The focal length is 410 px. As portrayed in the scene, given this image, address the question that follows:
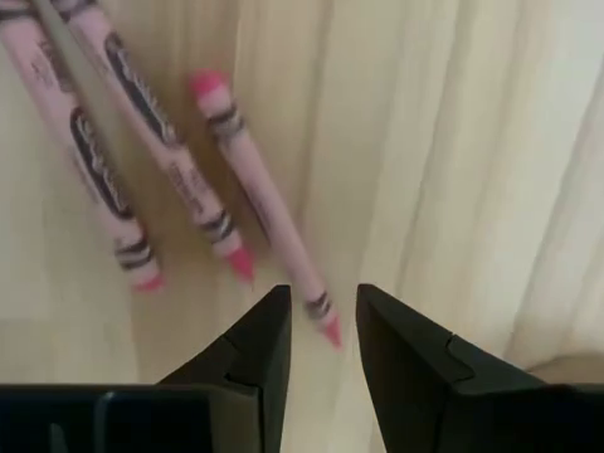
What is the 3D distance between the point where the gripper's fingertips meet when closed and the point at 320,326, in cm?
2.7

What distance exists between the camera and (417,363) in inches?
2.68

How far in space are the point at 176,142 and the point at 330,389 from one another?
0.324 ft

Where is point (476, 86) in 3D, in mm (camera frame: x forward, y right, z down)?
(124, 53, -43)

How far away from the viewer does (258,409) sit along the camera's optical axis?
55mm

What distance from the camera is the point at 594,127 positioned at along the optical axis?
142mm

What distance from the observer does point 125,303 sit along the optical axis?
0.114 m

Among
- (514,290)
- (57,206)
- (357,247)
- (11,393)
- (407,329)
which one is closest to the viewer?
(11,393)

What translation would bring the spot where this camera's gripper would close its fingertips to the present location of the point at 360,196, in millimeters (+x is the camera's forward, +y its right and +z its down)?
(16, 10, -28)

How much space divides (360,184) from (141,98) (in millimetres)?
65

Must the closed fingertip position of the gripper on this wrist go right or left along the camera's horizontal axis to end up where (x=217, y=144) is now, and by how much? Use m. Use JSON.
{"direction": "left", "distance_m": 0.030}

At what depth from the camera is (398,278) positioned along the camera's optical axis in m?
0.138

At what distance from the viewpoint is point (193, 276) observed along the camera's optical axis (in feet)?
0.385

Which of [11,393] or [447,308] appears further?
[447,308]

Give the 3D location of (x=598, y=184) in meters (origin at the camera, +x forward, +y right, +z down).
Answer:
(0.150, 0.108, -0.015)

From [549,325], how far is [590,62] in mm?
99

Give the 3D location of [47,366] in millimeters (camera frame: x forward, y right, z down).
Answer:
(113, -73, 40)

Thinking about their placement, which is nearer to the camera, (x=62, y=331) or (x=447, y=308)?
(x=62, y=331)

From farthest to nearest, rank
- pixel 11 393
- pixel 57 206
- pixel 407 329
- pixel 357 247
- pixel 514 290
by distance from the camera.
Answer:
1. pixel 514 290
2. pixel 357 247
3. pixel 57 206
4. pixel 407 329
5. pixel 11 393

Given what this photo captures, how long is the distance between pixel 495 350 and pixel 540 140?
8.1cm

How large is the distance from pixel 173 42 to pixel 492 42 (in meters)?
0.092

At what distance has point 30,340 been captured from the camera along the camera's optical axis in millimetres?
110

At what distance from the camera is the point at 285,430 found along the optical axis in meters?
0.144

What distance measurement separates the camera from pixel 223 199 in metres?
0.113

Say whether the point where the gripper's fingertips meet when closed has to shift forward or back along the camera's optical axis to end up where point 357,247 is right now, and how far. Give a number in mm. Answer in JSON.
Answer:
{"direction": "forward", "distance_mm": 20}

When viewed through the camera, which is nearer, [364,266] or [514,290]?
[364,266]

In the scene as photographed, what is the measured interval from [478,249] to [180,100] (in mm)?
109
